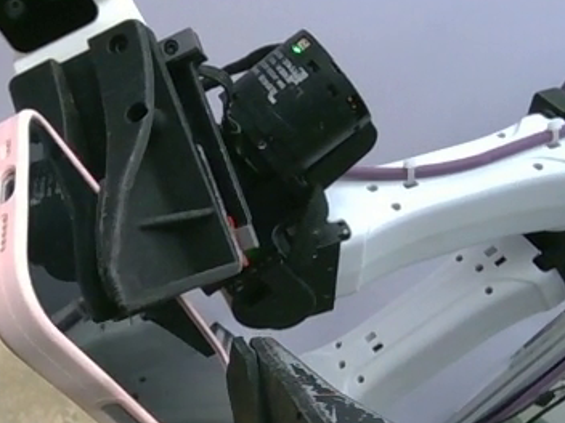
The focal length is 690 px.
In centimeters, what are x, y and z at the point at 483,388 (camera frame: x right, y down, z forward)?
(22.7, 20.6, 84.5)

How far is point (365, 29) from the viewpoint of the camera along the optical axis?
739 millimetres

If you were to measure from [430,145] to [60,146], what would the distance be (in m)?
0.616

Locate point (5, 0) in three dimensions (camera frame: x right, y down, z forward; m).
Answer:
(-0.109, -0.084, 0.260)

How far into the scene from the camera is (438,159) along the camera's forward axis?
1.448 feet

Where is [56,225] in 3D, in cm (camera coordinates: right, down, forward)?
(-6.5, 0.4, 19.3)

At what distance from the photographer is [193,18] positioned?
2.434 feet

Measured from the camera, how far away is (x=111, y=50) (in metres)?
0.244

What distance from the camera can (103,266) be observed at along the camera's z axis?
17.5cm

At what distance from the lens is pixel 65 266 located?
186mm

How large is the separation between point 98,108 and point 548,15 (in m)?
0.593

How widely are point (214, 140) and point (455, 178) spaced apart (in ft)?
0.676

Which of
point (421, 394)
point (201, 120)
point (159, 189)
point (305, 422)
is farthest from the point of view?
point (421, 394)

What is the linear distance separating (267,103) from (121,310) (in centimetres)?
17.1

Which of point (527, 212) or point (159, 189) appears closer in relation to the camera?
point (159, 189)

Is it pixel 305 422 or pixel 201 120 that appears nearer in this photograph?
pixel 305 422

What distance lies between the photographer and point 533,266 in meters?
0.497

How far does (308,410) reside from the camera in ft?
0.328

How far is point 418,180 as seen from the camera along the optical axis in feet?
1.406

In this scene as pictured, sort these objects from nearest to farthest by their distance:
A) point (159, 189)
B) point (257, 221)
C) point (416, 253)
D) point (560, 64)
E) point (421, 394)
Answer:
point (159, 189), point (257, 221), point (416, 253), point (560, 64), point (421, 394)

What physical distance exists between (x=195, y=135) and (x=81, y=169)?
65 mm

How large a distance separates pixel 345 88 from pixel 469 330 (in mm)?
250

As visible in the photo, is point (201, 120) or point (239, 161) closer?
point (201, 120)
